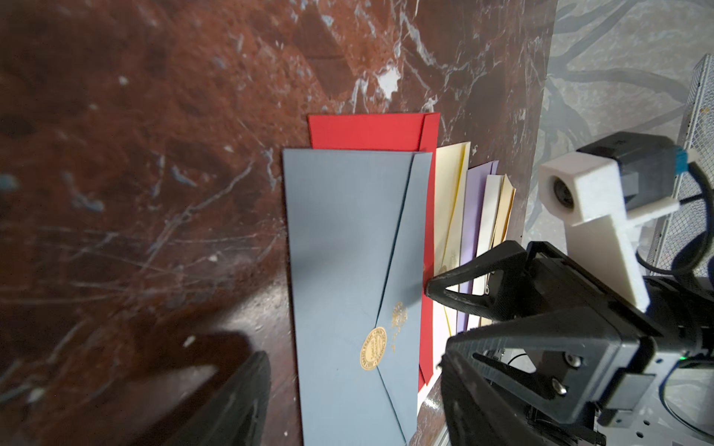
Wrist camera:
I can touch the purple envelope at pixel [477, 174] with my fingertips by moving 13.2 cm right, 0.9 cm up and 20.0 cm forward.
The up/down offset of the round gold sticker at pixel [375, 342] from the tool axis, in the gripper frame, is 4.8 cm down.
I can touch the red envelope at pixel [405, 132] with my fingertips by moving 3.1 cm right, 6.4 cm up and 10.0 cm forward.
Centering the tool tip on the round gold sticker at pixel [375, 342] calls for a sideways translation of 1.3 cm right.
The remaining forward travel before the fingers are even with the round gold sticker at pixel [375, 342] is 4.7 cm.
